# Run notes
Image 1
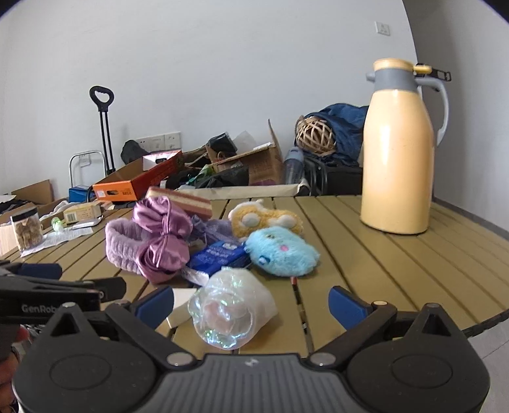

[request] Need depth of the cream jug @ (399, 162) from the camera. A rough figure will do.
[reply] 0.35 m
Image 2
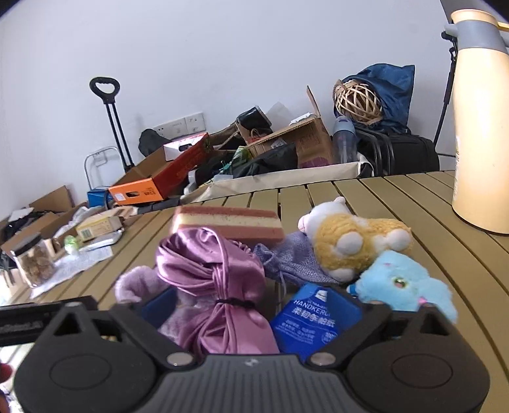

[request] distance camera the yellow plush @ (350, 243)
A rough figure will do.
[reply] 0.20 m
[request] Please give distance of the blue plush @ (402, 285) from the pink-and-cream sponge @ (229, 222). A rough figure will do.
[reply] 0.15 m
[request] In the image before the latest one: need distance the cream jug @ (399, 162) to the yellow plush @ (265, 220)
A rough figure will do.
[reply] 0.24 m
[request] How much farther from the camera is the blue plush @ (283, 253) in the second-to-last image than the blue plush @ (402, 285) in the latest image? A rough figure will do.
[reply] 0.12 m
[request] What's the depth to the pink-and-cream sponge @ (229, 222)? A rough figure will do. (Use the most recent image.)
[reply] 0.21 m
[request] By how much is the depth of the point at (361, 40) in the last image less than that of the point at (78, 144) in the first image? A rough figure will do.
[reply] 0.34 m
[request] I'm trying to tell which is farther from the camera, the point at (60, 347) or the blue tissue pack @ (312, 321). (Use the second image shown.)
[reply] the blue tissue pack @ (312, 321)
